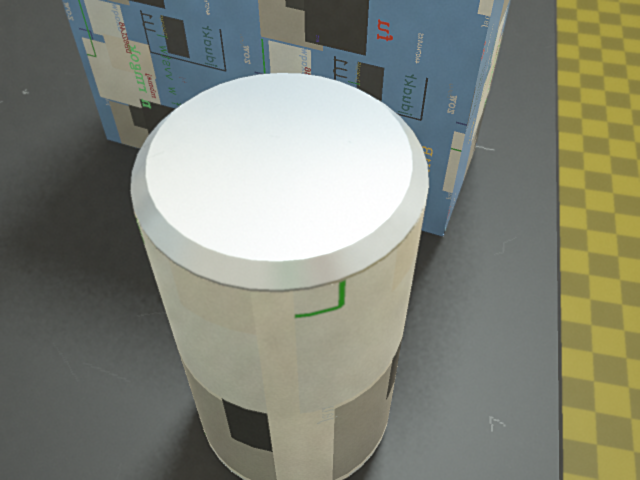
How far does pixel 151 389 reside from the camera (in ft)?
0.819

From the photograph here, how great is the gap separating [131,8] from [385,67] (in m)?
0.102

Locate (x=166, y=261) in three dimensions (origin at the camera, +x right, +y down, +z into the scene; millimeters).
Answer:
(-31, 4, 141)

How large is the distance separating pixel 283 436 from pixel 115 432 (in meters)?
0.081

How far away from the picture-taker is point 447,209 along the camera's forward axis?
0.920 feet

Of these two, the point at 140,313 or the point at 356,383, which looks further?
the point at 140,313

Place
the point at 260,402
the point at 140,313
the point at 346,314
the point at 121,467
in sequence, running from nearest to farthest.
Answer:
the point at 346,314 < the point at 260,402 < the point at 121,467 < the point at 140,313

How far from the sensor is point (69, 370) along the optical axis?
25.5 cm

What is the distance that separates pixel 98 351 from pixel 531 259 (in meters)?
0.176

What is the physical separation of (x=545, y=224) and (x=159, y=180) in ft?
0.660

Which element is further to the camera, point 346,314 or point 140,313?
point 140,313

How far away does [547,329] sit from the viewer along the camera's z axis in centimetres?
26.5

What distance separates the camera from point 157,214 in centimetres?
14.1

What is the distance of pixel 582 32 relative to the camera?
1.455 meters

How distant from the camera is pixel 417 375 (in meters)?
0.253

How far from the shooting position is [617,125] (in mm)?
1271

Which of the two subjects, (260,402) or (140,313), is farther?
(140,313)

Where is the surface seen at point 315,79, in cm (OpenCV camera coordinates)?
(-0.1, -3.9, 16.8)

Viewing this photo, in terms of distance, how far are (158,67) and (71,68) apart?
11.1 cm

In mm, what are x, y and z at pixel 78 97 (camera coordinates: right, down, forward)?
(-123, -73, 353)

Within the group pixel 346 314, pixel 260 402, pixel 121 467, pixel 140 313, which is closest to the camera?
pixel 346 314

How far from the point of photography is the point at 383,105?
0.163 meters
